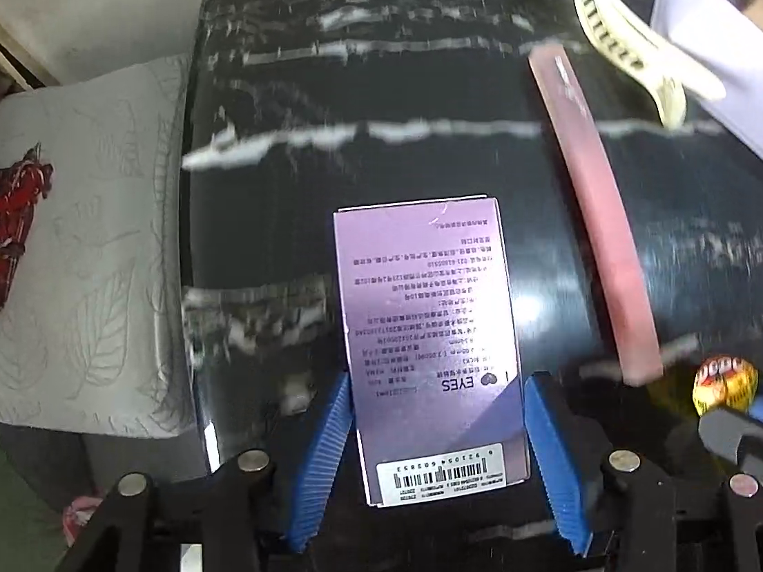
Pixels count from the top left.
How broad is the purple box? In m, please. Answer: 0.047 metres.
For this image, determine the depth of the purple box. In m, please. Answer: 0.118 metres.
